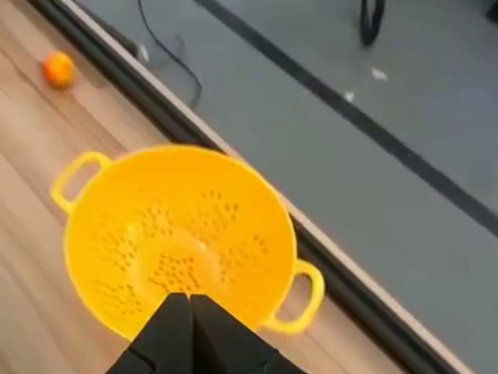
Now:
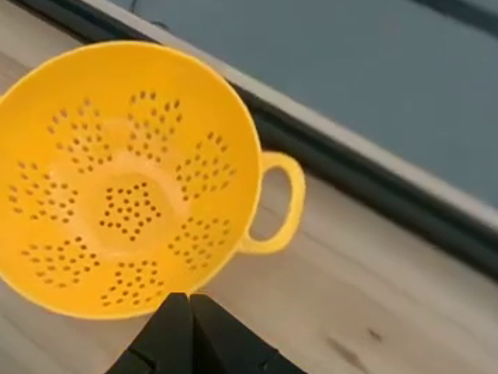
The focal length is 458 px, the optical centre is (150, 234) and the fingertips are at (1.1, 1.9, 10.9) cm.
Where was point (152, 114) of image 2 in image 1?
[214, 209]
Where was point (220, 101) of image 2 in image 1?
[271, 216]
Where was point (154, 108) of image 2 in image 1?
[216, 205]
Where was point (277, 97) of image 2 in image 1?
[312, 227]
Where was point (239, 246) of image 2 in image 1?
[265, 322]
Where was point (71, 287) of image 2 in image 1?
[118, 321]
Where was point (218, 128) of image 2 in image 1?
[263, 234]
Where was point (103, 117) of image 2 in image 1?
[176, 200]
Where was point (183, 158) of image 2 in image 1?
[228, 248]
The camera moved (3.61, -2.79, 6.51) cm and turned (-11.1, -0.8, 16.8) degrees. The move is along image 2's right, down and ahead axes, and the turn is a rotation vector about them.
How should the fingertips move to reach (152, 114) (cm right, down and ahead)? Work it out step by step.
In image 1: (214, 209)
Lens distortion: small
With the camera's turn undone = (214, 209) rotated by (11.1, 0.8, -16.8) degrees = (199, 100)
Shift in x = 199 - 152 = 47 px
Pixels from centre = 199 - 150 = 49 px
Depth = (focal length · move right - pixels from centre · move ahead) / shift = (458 · 3.61 - 49 · 6.51) / 47 = (1653.38 - 318.99) / 47 = 1334.39 / 47 = 28.4 cm
Right of the camera = (x - centre x) · depth / focal length = (152 - 150) · 28.4 / 458 = 0.1 cm
Down from the camera = (y - centre y) · depth / focal length = (114 - 234) · 28.4 / 458 = -7.4 cm
Offset = (right, down, depth) - fingertips = (0.1, -7.4, 28.4) - (1.1, 1.9, 10.9) = (-1.0, -9.3, 17.5) cm
If I closed now, would that point be between the fingertips? no
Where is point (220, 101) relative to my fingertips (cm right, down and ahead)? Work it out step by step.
In image 1: (271, 216)
Lens distortion: small
With the camera's turn undone = (271, 216) rotated by (11.1, 0.8, -16.8) degrees = (258, 89)
Shift in x = 258 - 220 = 38 px
Pixels from centre = 258 - 150 = 108 px
Depth = (focal length · move right - pixels from centre · move ahead) / shift = (458 · 3.61 - 108 · 6.51) / 38 = (1653.38 - 703.08) / 38 = 950.3 / 38 = 25.0 cm
Right of the camera = (x - centre x) · depth / focal length = (220 - 150) · 25.0 / 458 = 3.8 cm
Down from the camera = (y - centre y) · depth / focal length = (101 - 234) · 25.0 / 458 = -7.3 cm
Offset = (right, down, depth) - fingertips = (3.8, -7.3, 25.0) - (1.1, 1.9, 10.9) = (2.7, -9.2, 14.1) cm
If I closed now, would that point be between the fingertips? no
